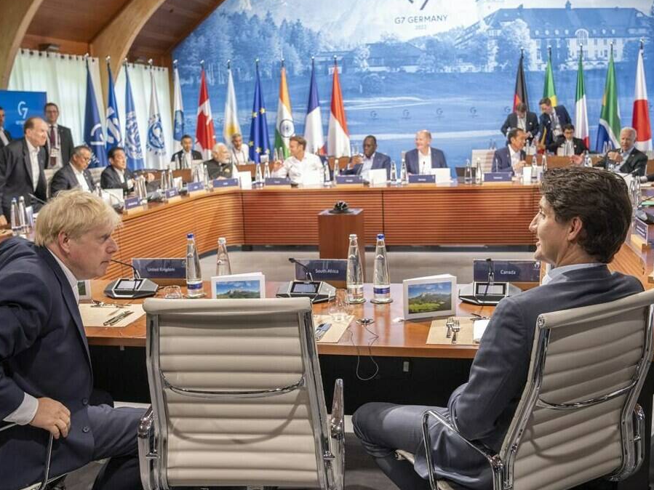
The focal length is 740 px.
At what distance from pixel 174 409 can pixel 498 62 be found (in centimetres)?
1028

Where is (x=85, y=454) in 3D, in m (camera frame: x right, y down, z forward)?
(-0.67, 0.58, 2.04)

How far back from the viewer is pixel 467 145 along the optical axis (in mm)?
11618

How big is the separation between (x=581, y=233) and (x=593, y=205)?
71 millimetres

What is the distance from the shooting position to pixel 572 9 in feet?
36.0

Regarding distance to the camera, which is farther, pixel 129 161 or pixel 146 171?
pixel 129 161

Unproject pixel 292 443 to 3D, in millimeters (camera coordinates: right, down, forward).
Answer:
(-88, 498, 1867)

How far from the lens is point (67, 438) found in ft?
6.53

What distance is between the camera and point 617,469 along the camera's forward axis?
1986mm

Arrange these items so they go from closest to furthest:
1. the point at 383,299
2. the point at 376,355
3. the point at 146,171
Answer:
the point at 376,355
the point at 383,299
the point at 146,171

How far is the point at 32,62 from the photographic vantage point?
927cm

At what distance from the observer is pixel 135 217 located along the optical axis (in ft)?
18.8

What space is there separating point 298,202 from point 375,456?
17.0 ft

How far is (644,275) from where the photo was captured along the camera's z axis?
323 cm

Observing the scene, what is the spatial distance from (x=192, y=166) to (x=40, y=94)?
7.26 feet

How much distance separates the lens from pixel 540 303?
1.74 meters

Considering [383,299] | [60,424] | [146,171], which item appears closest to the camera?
[60,424]

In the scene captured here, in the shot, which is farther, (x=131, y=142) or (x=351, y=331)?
(x=131, y=142)

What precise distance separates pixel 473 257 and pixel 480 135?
5.04 meters

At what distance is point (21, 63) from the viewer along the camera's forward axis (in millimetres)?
9035

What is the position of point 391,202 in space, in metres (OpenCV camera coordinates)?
(0.60, -0.40, 7.06)

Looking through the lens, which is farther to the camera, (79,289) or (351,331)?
(79,289)

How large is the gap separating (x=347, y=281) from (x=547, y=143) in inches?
304
